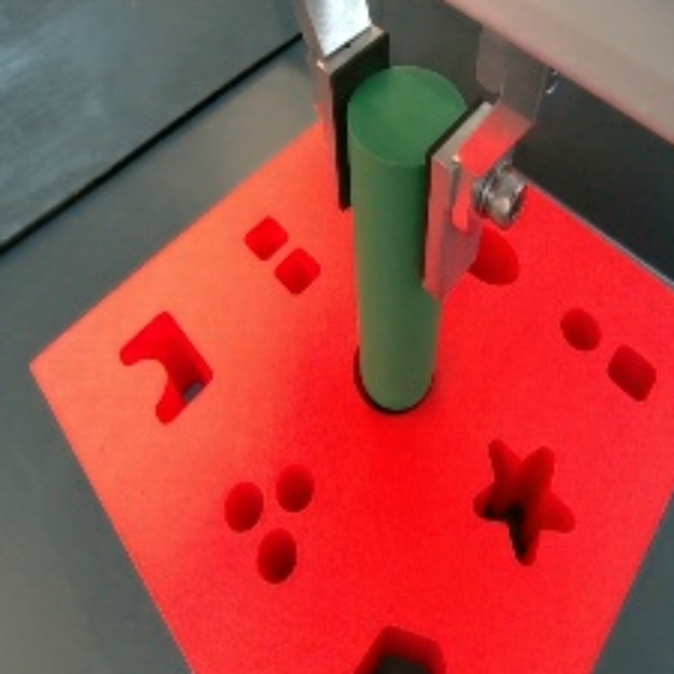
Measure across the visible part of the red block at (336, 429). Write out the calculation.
Real span ~ 24.3 cm
Opposite edges: (89, 316), (636, 566)
Span in pixels = sqrt((636 - 89)**2 + (566 - 316)**2) = 601 px
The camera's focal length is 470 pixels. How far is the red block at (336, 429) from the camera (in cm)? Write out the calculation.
Distance from the camera = focal length * real span / span in pixels = 470 * 24.3 / 601 = 19.0 cm
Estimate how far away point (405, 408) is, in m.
0.192
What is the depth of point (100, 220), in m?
0.311
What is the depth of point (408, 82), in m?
0.132
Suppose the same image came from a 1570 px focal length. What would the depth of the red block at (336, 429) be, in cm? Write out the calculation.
Distance from the camera = focal length * real span / span in pixels = 1570 * 24.3 / 601 = 63.5 cm
